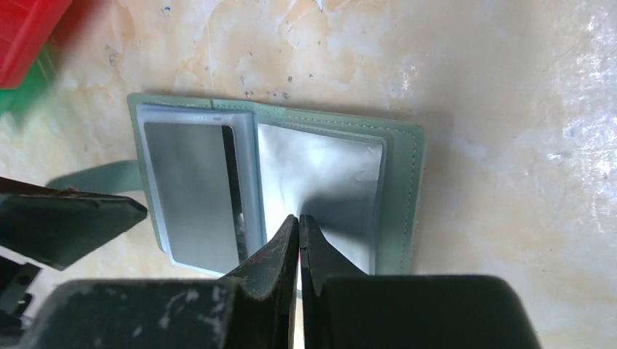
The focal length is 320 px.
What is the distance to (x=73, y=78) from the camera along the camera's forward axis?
0.700 ft

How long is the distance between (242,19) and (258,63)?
0.77 inches

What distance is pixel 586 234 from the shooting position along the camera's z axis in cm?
10.2

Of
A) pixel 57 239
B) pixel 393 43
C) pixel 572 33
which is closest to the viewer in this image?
pixel 572 33

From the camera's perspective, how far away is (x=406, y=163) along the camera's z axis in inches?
4.75

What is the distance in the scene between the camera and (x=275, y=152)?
0.475 ft

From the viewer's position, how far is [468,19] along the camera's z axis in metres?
0.098

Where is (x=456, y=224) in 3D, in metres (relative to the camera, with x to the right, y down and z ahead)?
(0.057, 0.018, 0.121)

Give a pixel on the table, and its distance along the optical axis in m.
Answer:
(509, 73), 0.097 m

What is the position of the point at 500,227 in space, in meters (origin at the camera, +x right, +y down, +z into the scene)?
(0.070, 0.019, 0.114)

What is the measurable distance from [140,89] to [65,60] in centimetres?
7.6

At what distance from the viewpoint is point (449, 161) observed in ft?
0.377

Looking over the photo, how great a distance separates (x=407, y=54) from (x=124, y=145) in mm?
190

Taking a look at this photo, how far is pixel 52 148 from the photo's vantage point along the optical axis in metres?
0.263

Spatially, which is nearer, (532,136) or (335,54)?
(532,136)

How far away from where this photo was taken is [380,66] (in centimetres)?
11.5

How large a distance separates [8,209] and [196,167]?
0.085 m

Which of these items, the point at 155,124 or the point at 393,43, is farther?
the point at 155,124
